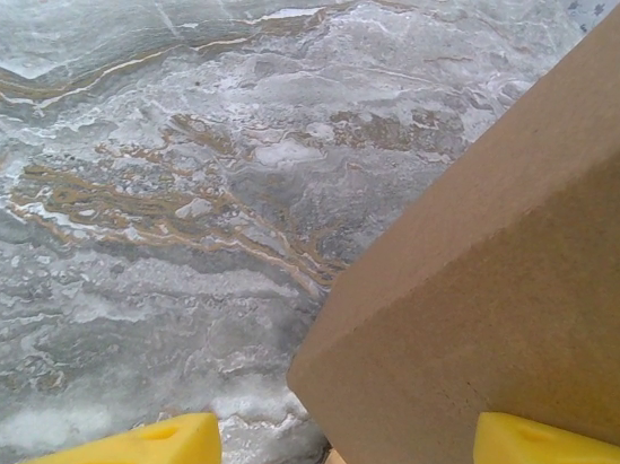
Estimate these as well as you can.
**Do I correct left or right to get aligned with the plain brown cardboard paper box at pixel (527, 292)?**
right

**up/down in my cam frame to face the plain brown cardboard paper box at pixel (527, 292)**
up

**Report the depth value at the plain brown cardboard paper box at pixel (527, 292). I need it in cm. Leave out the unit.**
7.1

